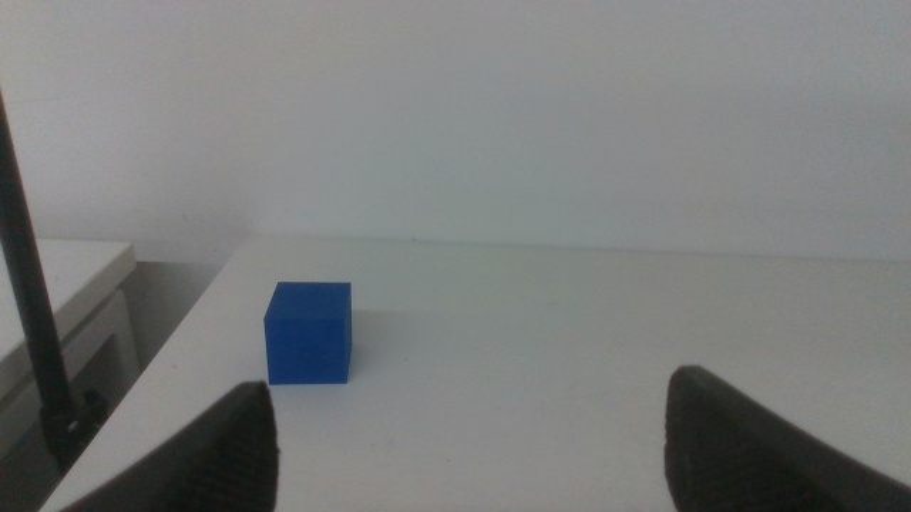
How far away does the blue cube @ (309, 332) sit from the point where this was shot?
A: 19.2 centimeters B: 41.8 centimeters
Answer: B
The blue cube @ (309, 332) — how wide is it in reality?
A: 5.5 centimeters B: 2.6 centimeters C: 1.3 centimeters
Answer: A
Could you estimate how far the dark vertical pole @ (30, 307) is from the camera?
A: 68.6 centimeters B: 44.1 centimeters
Answer: B
